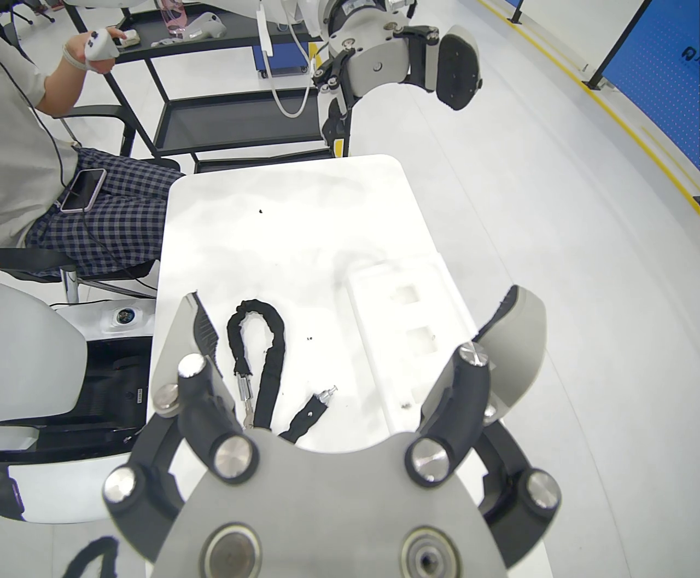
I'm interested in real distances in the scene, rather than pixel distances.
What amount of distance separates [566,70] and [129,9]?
3.614m

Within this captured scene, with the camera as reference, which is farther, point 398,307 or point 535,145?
point 535,145

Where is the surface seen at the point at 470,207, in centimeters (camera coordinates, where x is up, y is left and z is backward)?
(39.2, -73.7, -143.8)

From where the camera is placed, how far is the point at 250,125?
1.062 meters

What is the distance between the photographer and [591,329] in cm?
114.9

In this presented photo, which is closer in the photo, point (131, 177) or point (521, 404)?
point (131, 177)

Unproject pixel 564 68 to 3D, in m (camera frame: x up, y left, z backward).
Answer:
(2.143, -2.320, -2.375)

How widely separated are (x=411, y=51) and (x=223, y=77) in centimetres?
237.7

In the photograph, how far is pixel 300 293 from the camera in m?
0.529

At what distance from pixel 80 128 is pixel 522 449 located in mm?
3102

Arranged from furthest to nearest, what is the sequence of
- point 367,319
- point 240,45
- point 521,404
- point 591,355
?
point 591,355, point 521,404, point 240,45, point 367,319

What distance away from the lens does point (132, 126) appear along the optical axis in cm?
78.9

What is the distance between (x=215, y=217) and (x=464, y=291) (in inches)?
42.83

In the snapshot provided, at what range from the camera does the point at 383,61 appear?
227 millimetres

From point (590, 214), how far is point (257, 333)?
201.8 cm

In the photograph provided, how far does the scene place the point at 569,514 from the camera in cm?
82.4

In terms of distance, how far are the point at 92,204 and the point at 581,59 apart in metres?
4.243

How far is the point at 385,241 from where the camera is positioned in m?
0.590

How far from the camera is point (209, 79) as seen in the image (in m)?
1.930

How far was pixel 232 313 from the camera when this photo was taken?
50.3cm

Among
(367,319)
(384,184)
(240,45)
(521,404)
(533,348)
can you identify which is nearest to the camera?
(533,348)

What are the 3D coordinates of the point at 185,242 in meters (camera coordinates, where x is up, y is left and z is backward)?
(0.075, 0.338, -0.568)

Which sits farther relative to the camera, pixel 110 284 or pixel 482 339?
pixel 110 284
